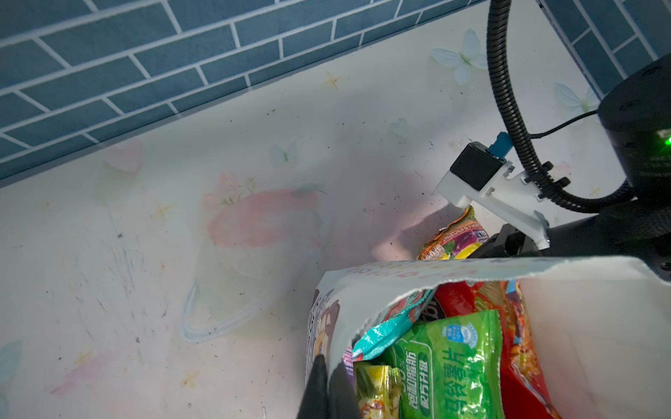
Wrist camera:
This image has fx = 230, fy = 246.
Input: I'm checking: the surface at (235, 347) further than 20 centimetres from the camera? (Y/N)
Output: Y
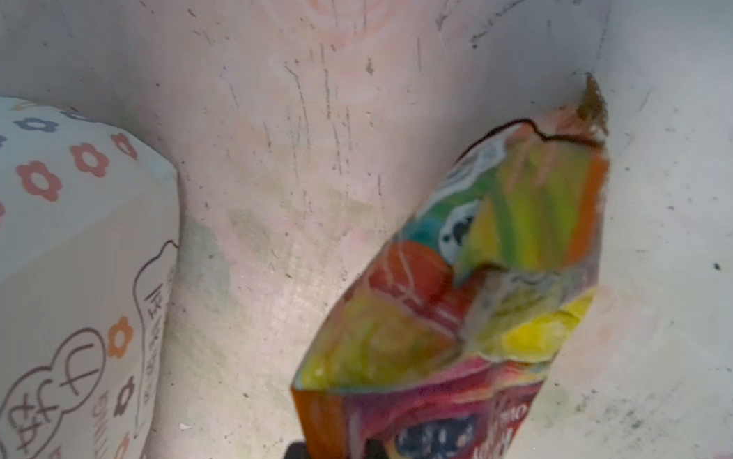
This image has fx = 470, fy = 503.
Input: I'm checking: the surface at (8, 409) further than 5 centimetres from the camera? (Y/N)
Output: Y
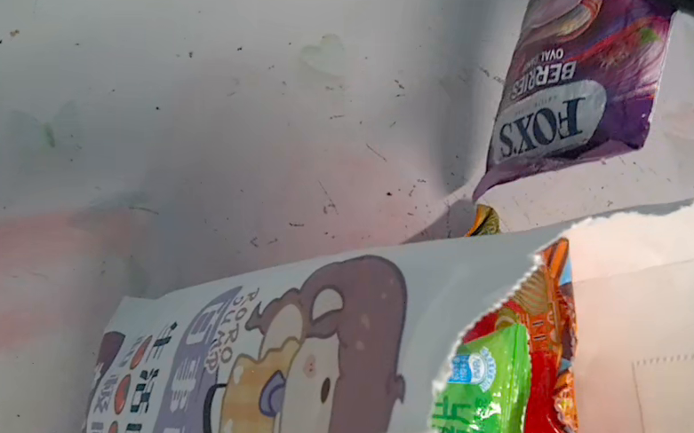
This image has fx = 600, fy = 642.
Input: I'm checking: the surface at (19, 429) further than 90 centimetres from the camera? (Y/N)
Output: N
